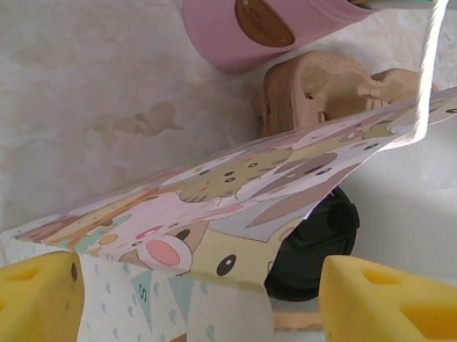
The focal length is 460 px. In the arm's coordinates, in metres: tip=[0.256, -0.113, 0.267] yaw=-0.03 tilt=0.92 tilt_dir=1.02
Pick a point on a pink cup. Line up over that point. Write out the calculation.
Pink cup: pixel (267, 1)
Where the gripper would land: (202, 275)
Gap right in the image ≈ 0.150 m
Gap up in the image ≈ 0.183 m
Image right, in the arm's axes = (cos(yaw), sin(yaw)) = (cos(-0.03), sin(-0.03)) = (1.000, -0.030)
Image up, in the arm's axes = (-sin(yaw), cos(yaw)) = (0.030, 1.000)
Move = gap right × image right + gap up × image up = 0.150 × (1.000, -0.030) + 0.183 × (0.030, 1.000) = (0.155, 0.178) m
New position = tip + move = (0.256, -0.113) + (0.155, 0.178) = (0.411, 0.065) m
Length of the move = √(0.155² + 0.178²) = 0.236 m
Already lined up (within 0.02 m)? 0.236 ≥ 0.02, so no
